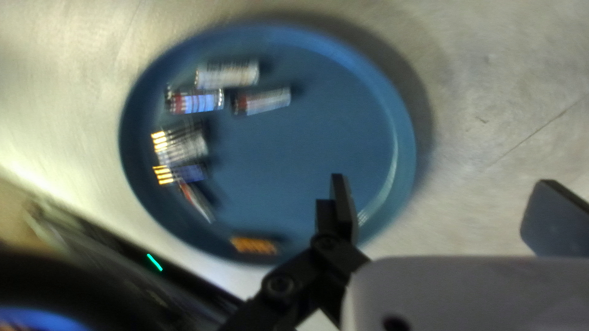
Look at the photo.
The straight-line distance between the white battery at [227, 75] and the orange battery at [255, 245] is 179 mm.
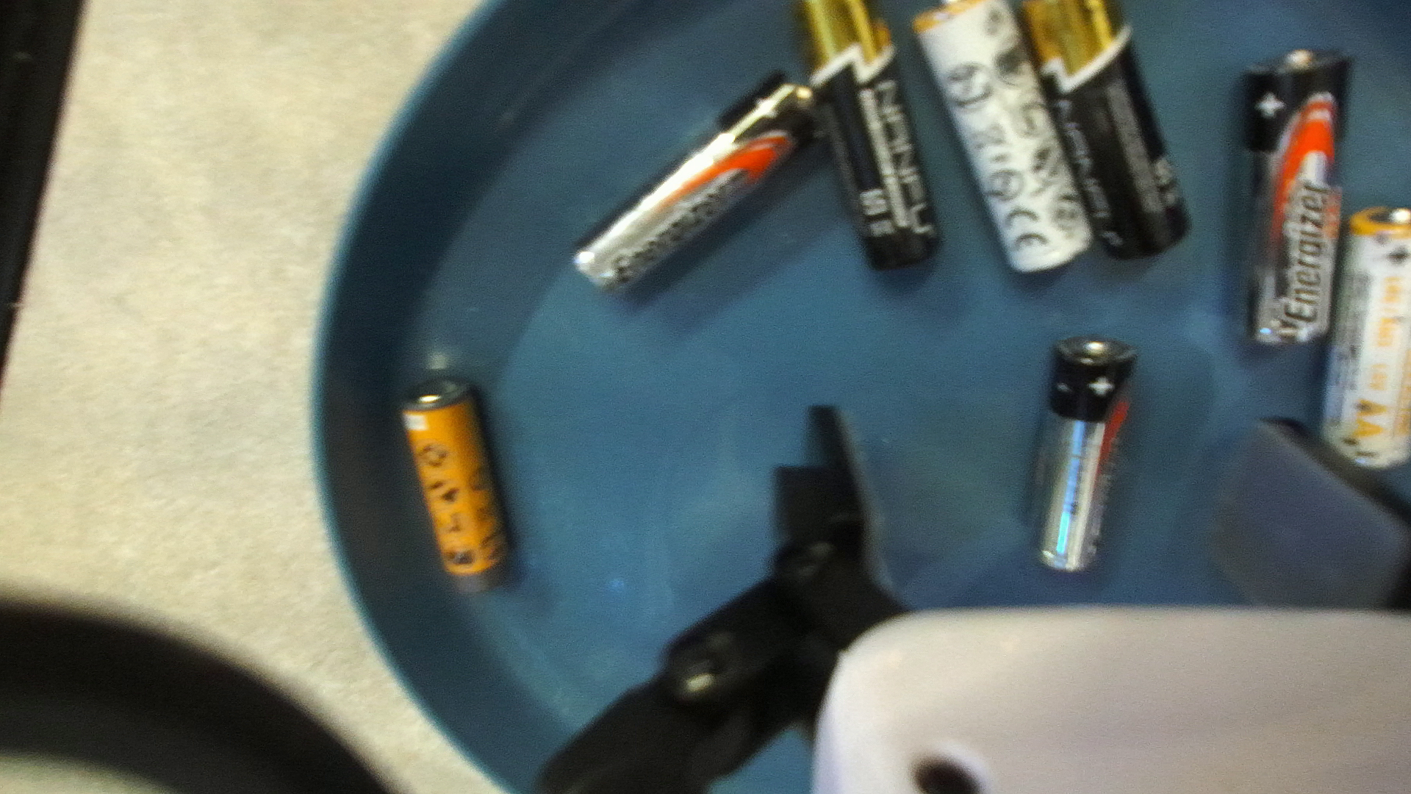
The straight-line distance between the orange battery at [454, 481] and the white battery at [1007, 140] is 125 mm.
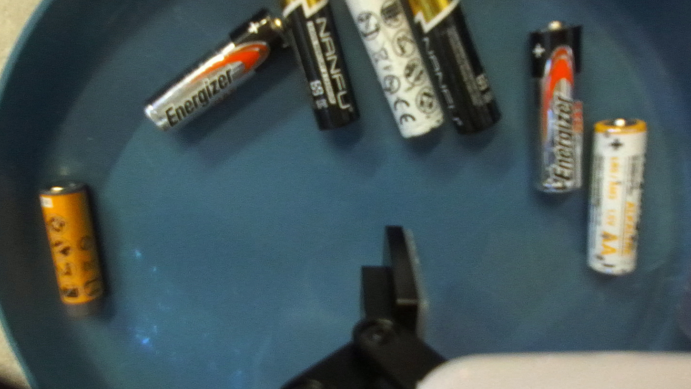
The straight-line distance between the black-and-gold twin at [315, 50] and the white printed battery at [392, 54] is 22 mm.
